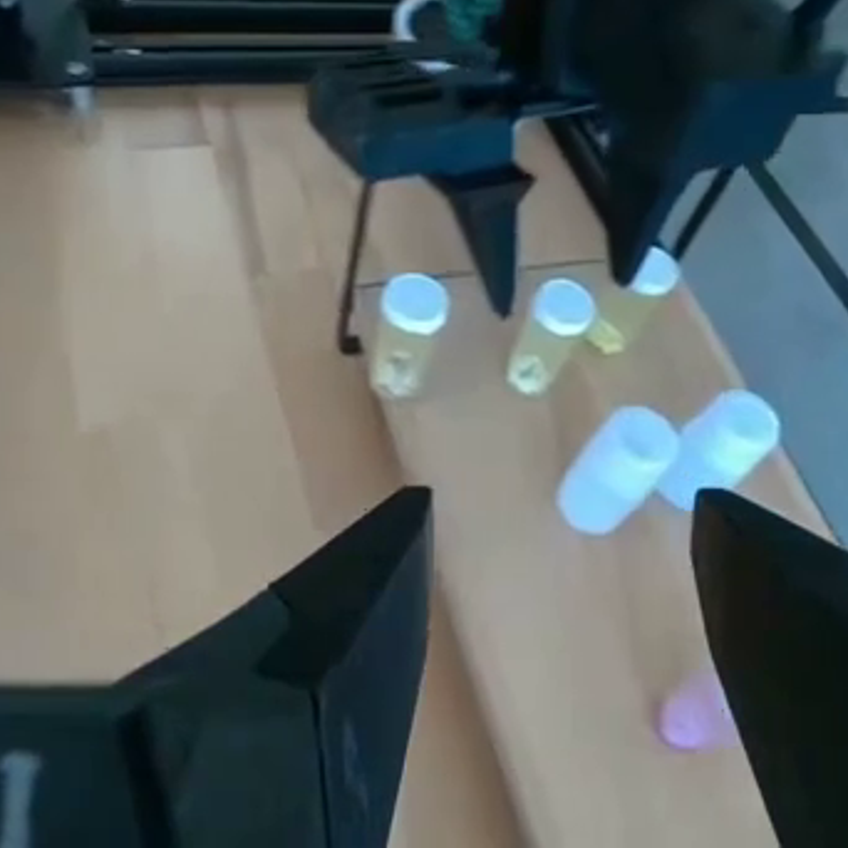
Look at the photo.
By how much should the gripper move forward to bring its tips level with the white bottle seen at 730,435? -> 0.215 m
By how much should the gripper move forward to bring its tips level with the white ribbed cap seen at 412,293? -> 0.233 m
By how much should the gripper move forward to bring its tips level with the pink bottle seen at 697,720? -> 0.150 m
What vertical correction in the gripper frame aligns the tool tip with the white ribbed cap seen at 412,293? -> 0.023 m down
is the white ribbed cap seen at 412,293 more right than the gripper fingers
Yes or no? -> no
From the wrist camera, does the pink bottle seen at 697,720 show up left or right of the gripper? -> right
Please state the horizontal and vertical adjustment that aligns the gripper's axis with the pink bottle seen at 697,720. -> 0.071 m right, 0.170 m down
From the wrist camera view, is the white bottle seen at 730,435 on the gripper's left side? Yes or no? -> no
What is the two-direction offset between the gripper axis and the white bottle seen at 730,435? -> 0.092 m right, 0.079 m down
